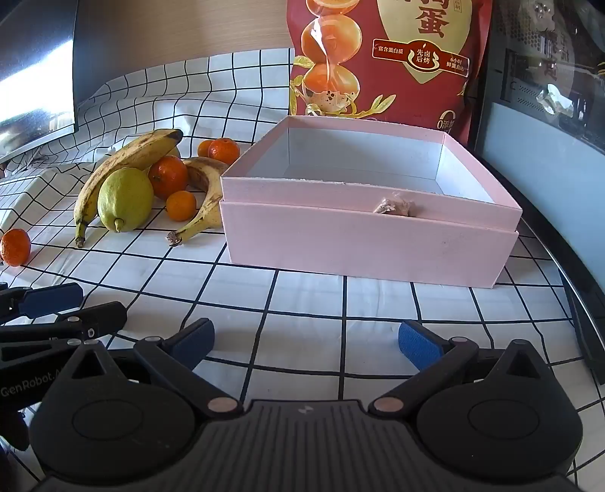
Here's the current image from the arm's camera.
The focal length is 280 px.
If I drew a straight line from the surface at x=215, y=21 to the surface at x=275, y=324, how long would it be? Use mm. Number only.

477

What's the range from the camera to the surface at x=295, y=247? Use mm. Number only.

181

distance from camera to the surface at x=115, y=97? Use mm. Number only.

401

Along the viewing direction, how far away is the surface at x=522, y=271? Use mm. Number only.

197

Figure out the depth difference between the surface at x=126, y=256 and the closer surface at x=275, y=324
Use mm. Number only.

48

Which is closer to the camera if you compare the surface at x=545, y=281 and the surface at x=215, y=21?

surface at x=545, y=281

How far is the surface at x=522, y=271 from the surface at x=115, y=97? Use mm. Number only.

689

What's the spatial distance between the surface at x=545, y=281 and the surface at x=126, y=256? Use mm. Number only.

374

